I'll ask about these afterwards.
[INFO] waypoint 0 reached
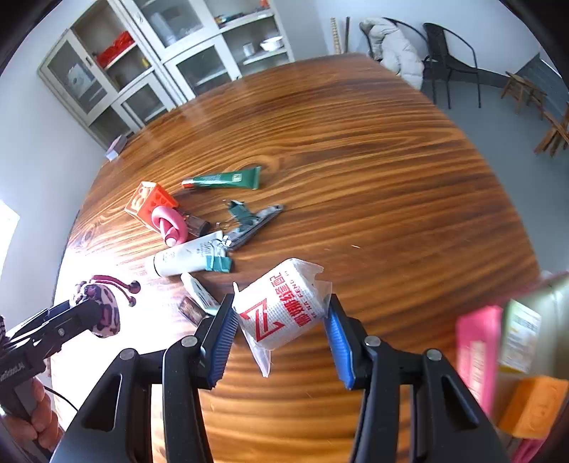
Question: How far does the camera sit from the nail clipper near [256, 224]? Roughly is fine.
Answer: 0.23 m

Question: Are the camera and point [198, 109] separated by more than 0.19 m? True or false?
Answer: true

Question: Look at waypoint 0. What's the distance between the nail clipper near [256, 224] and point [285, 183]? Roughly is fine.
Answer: 0.07 m

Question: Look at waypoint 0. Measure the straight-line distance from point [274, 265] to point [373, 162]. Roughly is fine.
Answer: 0.17 m

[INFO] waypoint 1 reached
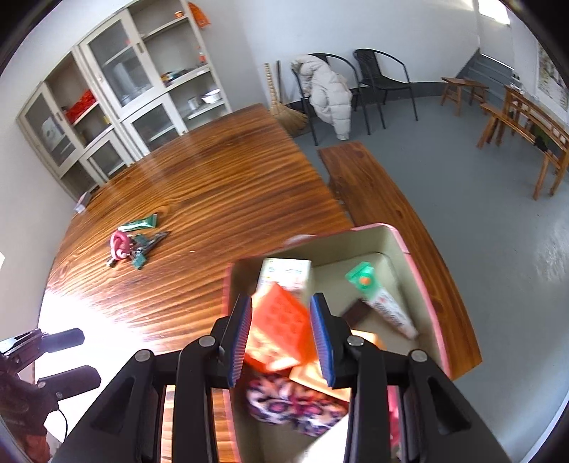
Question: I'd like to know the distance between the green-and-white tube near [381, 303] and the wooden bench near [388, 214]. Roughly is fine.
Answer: 0.53 m

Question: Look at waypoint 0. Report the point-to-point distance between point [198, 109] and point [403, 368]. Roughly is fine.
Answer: 0.62 m

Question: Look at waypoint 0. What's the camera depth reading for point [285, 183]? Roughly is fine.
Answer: 0.25 m

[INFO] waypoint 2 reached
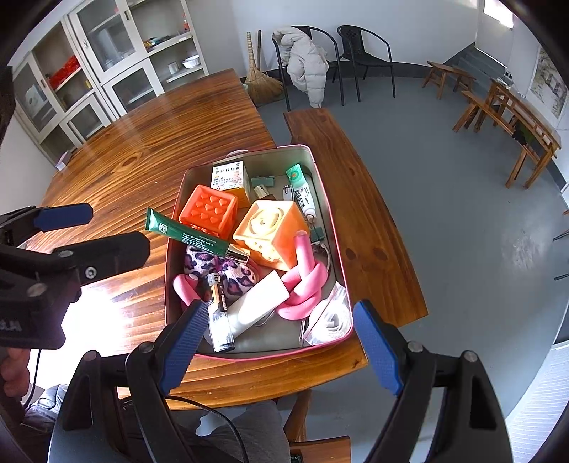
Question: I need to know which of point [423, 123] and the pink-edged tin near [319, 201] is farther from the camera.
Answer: point [423, 123]

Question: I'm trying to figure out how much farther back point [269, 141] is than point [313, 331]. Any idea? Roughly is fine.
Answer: 0.19 m

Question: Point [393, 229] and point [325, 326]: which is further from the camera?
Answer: point [393, 229]

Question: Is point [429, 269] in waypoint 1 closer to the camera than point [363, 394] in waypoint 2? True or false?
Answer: true

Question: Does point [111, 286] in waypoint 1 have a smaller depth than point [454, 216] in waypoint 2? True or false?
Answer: true

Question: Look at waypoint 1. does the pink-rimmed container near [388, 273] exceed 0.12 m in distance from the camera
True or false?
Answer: true

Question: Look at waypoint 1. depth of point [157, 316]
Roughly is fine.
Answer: 0.27 m

